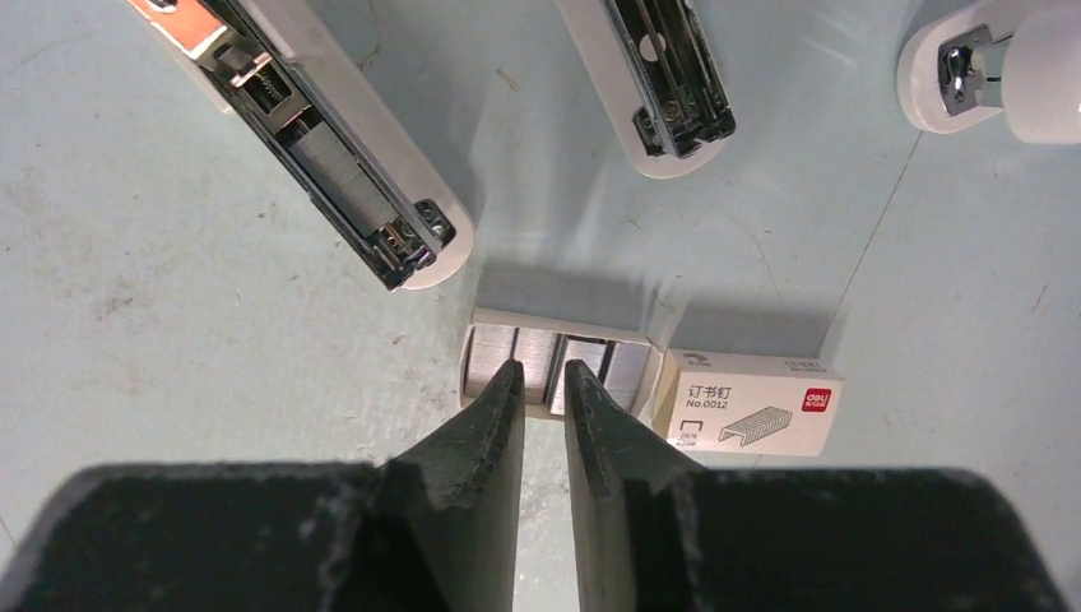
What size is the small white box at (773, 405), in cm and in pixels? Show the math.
Physical size ≈ 5.7 cm
Endpoints: (657, 398), (836, 410)
Size in the image = sqrt((836 - 657)^2 + (410 - 398)^2) = 179 px
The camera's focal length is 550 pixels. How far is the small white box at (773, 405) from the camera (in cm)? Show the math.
Distance from the camera = focal length * physical size / size in the image = 550 * 5.7 / 179 = 17.5 cm
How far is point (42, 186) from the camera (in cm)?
14.8
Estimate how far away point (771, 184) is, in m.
0.161
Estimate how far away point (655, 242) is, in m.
0.166
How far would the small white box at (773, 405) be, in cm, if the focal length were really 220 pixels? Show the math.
Distance from the camera = focal length * physical size / size in the image = 220 * 5.7 / 179 = 7.0 cm
